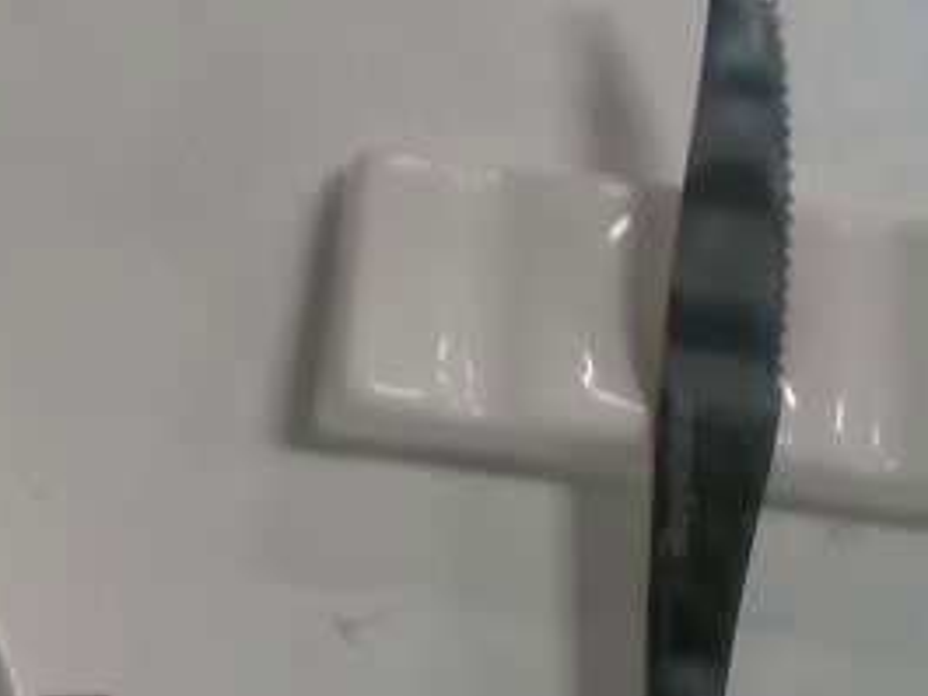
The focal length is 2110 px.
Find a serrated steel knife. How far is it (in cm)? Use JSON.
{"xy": [705, 487], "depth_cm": 29.4}
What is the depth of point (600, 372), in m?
0.294
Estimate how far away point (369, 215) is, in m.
0.299
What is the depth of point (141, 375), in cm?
30.7
